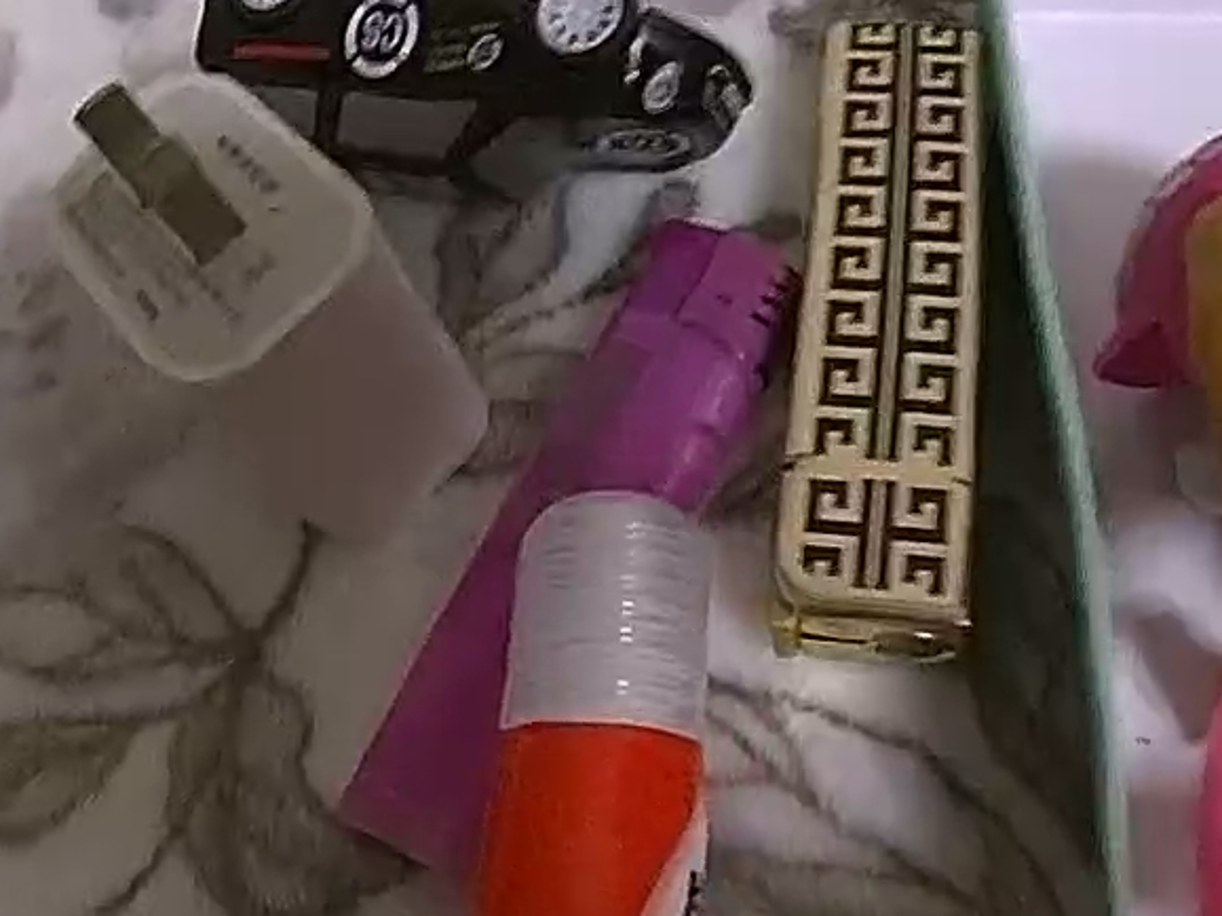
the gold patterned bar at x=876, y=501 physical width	1.9 centimeters
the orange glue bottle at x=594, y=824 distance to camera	11.0 centimeters
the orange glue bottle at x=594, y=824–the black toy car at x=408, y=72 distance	9.4 centimeters
